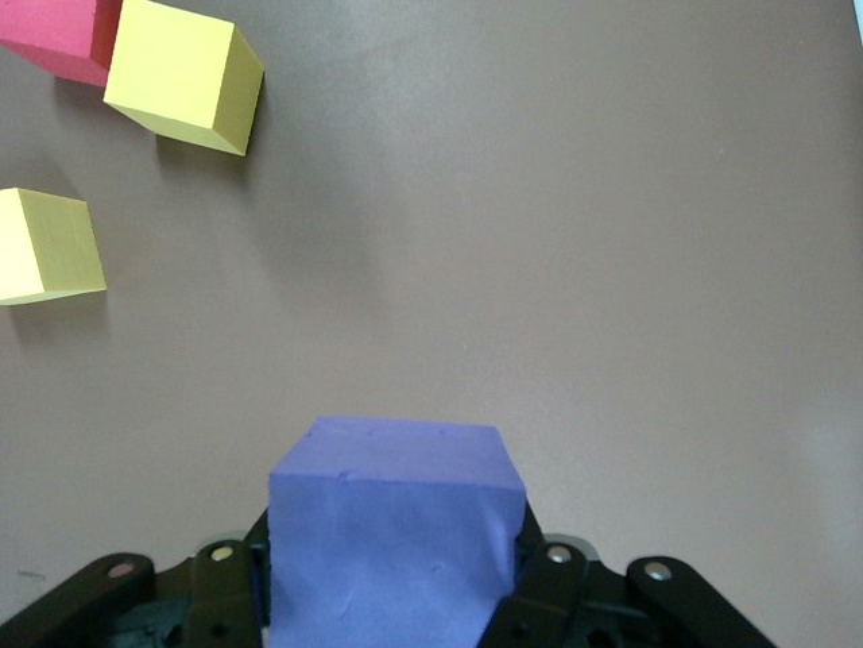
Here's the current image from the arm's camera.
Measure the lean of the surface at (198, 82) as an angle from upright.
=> 89 degrees
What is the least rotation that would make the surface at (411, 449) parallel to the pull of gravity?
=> 2 degrees
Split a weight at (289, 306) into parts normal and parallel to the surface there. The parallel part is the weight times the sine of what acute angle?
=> 0 degrees
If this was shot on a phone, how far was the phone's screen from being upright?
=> 85 degrees
